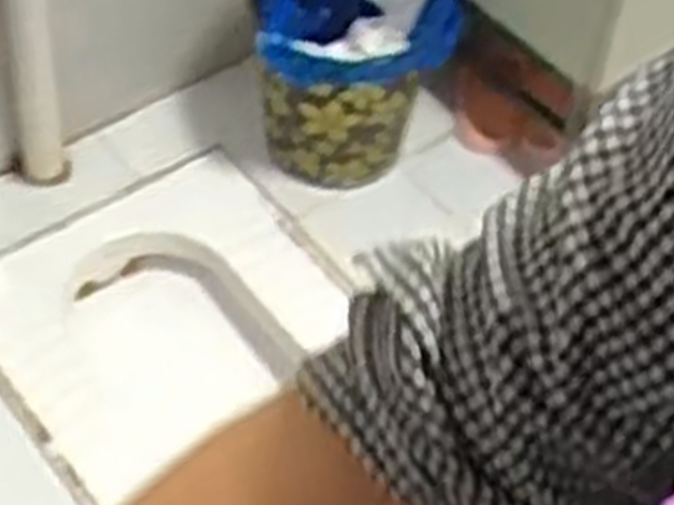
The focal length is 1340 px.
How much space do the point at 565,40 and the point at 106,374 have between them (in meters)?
0.724

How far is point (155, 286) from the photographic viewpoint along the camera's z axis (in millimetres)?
1748

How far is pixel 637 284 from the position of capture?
31.9cm

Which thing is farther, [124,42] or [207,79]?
[207,79]

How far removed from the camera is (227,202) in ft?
5.762

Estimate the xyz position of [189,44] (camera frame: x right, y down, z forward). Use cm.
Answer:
(-19.9, -28.1, 179.9)

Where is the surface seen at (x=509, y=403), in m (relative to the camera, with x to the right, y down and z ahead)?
(0.043, 0.038, 0.339)

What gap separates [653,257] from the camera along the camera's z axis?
0.314 metres

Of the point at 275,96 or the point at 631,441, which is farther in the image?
the point at 275,96

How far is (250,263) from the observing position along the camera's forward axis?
1719 millimetres

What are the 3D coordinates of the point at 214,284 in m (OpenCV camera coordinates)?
(-0.158, 0.042, 1.734)

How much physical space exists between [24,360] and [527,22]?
77.2cm

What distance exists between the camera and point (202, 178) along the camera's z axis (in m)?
1.789

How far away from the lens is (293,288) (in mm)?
1712

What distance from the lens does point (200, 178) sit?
178.9 cm

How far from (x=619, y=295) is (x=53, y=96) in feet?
4.695

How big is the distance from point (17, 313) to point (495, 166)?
25.85 inches

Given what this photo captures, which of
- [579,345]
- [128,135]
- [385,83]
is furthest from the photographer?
[128,135]

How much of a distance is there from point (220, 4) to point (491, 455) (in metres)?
1.497

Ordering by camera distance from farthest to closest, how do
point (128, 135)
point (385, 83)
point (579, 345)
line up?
1. point (128, 135)
2. point (385, 83)
3. point (579, 345)

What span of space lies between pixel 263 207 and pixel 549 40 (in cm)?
42.9

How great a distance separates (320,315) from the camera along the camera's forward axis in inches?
67.20

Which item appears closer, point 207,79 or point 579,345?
point 579,345
